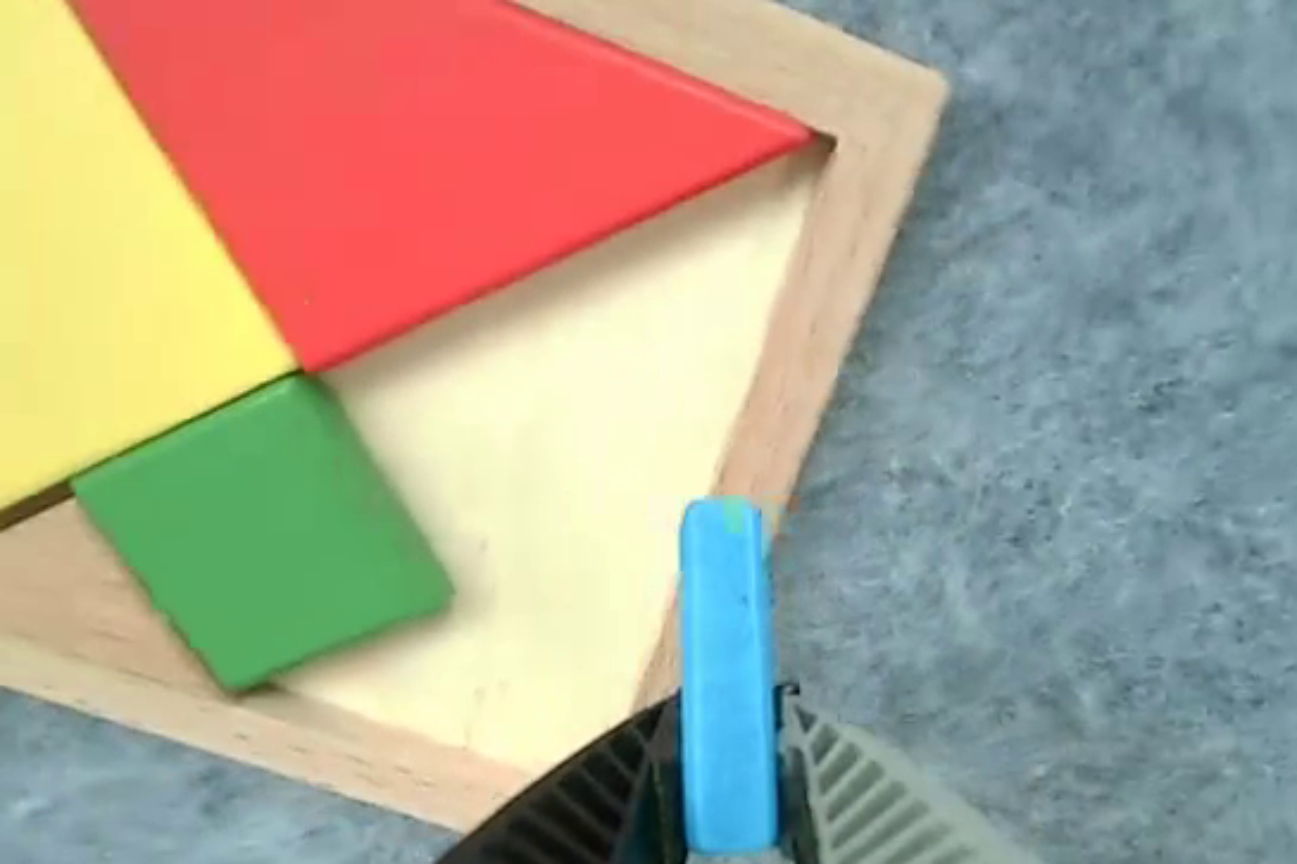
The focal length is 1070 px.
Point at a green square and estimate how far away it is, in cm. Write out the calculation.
Position in the image: (262, 529)
Endpoints: (203, 418), (321, 654)
Apparent span = √((321 − 203)² + (654 − 418)²) = 264 px
Actual span ≈ 3.5 cm
Distance = focal length × actual span ÷ apparent span = 1070 × 3.5 ÷ 264 = 14.2 cm
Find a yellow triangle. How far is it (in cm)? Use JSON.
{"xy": [108, 286], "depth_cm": 13.2}
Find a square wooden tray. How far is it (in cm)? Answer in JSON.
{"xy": [826, 298], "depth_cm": 13.0}
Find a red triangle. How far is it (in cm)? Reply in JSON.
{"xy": [429, 155], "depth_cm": 12.4}
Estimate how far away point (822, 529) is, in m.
0.151
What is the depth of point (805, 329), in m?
0.132
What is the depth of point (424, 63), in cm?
12.1
